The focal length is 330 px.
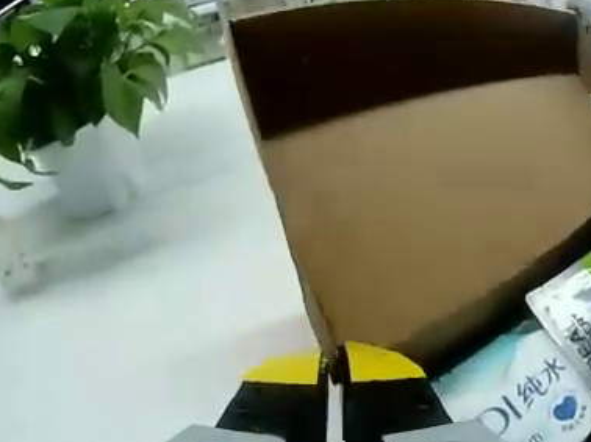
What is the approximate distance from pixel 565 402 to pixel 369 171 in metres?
0.174

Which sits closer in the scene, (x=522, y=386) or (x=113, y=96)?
(x=522, y=386)

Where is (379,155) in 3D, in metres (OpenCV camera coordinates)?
(0.047, -0.037, 0.182)

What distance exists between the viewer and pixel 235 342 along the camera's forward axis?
24.8 centimetres

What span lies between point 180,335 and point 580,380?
28.8 cm

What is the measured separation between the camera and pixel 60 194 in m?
0.363

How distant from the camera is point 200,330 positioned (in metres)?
0.260

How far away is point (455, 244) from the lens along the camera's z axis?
6.48 inches

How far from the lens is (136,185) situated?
1.354 feet

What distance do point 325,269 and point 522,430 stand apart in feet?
0.446

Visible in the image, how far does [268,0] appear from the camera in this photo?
172.0 cm

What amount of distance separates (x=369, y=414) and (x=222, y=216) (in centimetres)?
31.0

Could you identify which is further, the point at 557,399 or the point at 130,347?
the point at 130,347

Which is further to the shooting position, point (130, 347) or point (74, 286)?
point (74, 286)

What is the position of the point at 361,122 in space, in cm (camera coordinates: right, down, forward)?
(3.9, -5.9, 19.0)

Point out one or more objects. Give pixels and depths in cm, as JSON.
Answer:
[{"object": "plant", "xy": [61, 75], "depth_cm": 24.4}, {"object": "lid", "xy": [436, 200], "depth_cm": 17.4}]

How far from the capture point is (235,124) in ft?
1.706

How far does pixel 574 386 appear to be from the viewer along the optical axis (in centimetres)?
11.4
